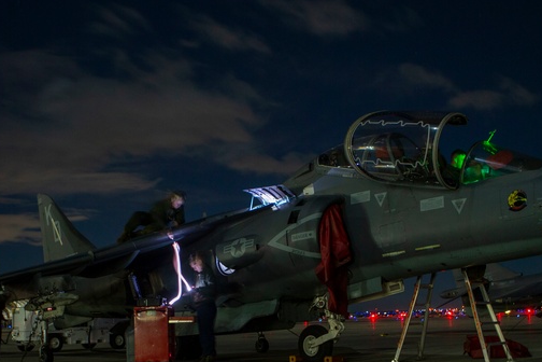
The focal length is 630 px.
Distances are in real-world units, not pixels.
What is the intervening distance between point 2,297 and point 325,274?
516 centimetres

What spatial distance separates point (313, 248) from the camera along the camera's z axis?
32.3 feet

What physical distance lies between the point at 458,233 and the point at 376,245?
4.31 feet

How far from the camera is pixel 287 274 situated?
10.4 metres

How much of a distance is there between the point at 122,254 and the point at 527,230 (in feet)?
24.9

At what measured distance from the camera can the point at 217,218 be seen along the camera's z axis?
11.7 meters

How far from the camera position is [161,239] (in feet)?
39.7

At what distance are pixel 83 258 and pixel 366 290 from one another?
6.01 metres

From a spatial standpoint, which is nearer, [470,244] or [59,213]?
[470,244]

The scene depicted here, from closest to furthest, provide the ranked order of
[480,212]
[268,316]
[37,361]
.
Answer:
[480,212] < [268,316] < [37,361]

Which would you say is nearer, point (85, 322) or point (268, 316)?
point (268, 316)

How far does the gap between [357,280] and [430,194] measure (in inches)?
76.8

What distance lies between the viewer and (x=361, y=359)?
1050 centimetres

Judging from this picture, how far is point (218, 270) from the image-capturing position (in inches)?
440

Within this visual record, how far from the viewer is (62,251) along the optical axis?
18.0 metres

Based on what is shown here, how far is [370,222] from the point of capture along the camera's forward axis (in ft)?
31.1

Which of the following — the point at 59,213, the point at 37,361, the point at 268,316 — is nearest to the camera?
the point at 268,316

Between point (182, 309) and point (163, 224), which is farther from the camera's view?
point (163, 224)

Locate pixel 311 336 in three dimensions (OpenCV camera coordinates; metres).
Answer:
(0.65, 2.50, 9.99)

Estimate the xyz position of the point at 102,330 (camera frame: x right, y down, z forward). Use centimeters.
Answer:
(-423, 375, 1559)

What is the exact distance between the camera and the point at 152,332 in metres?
9.33

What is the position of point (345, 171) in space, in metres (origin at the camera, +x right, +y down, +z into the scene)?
(1.19, -0.13, 10.11)

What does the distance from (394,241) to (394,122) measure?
1731mm
